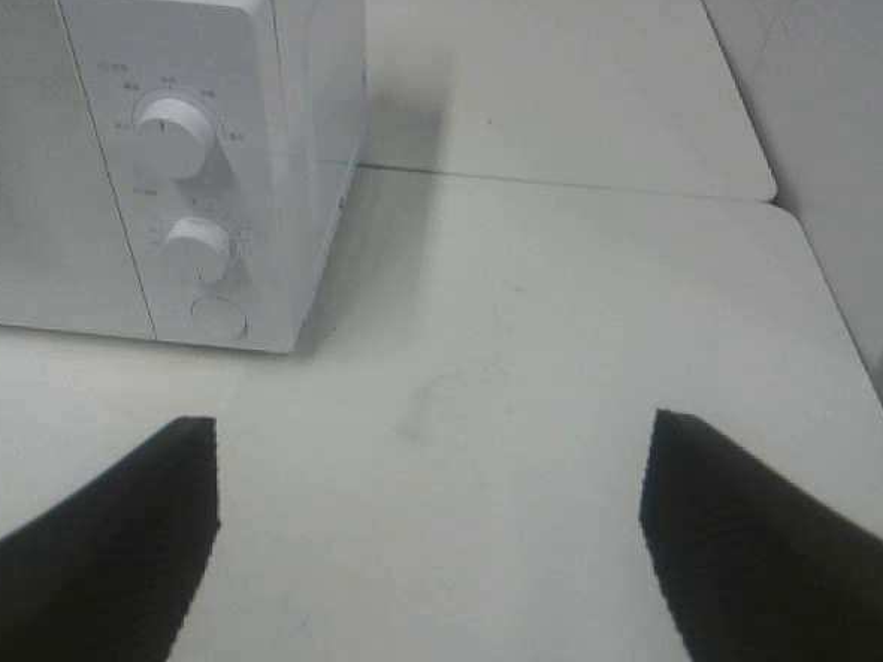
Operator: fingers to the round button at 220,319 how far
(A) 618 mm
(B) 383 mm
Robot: B
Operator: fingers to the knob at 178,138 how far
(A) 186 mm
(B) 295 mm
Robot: B
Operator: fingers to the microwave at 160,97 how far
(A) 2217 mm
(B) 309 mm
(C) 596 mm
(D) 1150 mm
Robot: B
